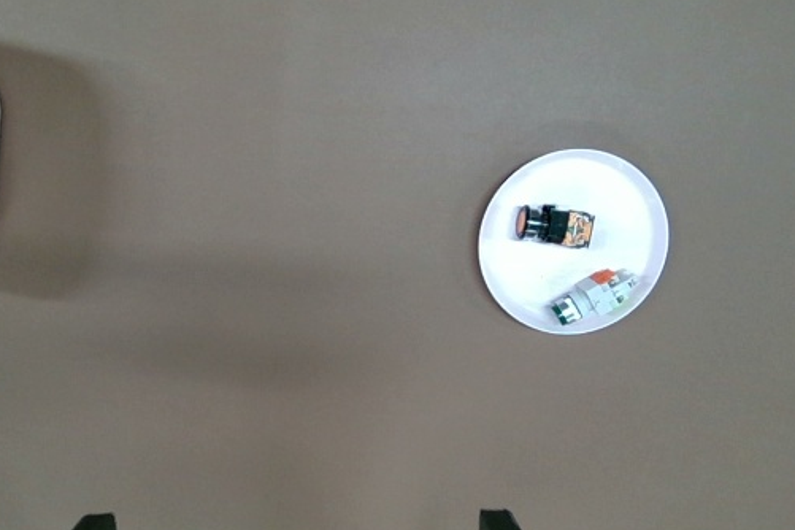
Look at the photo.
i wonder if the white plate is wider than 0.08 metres Yep.
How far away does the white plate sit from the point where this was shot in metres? 0.630 metres.
